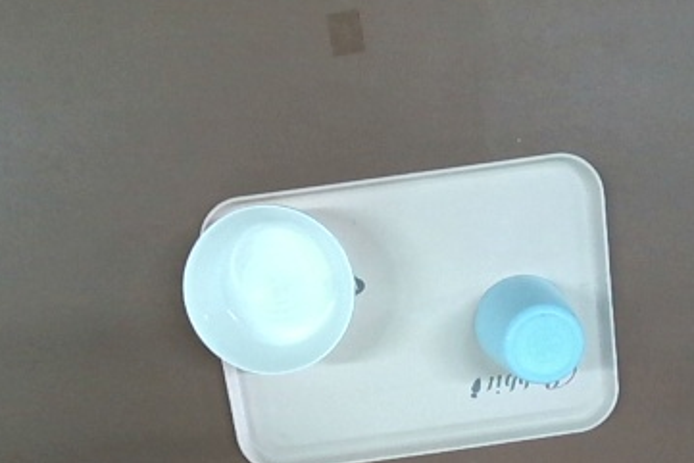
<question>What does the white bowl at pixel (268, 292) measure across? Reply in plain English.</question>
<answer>I'd put it at 4.7 inches.</answer>
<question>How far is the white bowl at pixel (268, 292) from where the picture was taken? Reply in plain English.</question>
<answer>About 22.1 inches from the camera.</answer>
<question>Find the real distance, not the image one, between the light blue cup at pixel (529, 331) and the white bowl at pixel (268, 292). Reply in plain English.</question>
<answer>It's about 7.8 inches.</answer>
